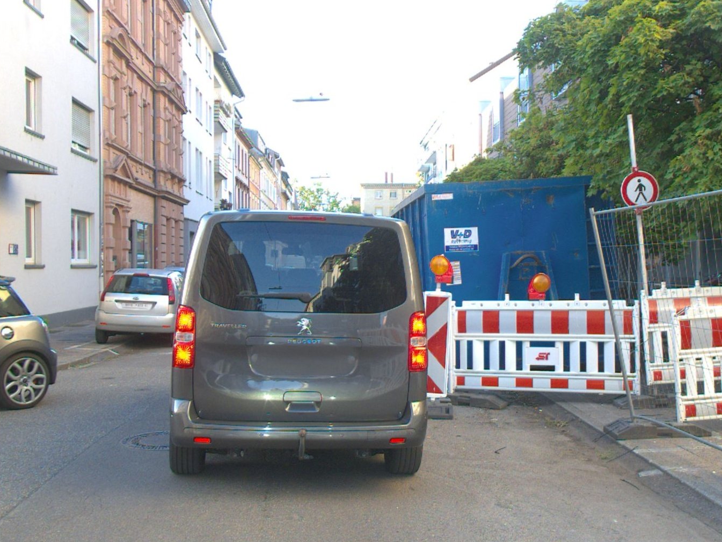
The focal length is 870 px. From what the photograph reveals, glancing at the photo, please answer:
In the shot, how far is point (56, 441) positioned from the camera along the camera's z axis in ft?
25.0

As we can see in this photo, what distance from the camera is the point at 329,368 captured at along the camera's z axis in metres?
5.83

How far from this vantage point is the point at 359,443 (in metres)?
5.73

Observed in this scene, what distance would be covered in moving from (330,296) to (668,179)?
5.60 m

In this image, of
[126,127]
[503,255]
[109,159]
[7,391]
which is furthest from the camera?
[126,127]

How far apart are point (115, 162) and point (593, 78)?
19.1m

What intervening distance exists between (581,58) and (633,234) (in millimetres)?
5766

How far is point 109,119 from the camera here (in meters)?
26.1

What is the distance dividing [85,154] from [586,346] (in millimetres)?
17538

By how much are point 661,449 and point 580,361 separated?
171 inches

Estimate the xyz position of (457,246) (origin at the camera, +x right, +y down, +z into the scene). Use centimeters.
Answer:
(127, -30, 1131)

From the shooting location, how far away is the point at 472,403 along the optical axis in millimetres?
9617

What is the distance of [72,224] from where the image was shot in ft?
75.1

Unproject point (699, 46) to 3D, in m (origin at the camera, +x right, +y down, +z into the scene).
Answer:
(3.93, -2.49, 9.91)

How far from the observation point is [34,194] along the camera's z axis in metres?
20.0

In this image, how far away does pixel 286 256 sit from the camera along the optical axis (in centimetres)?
585

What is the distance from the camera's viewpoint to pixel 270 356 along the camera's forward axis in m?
5.73

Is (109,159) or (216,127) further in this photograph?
(216,127)

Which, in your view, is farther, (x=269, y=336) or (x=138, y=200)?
(x=138, y=200)

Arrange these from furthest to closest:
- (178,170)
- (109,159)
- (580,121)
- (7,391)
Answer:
1. (178,170)
2. (109,159)
3. (580,121)
4. (7,391)

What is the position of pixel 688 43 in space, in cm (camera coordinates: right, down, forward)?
(372, -247, 970)

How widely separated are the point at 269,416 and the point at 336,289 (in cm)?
92

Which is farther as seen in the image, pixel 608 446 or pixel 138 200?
pixel 138 200
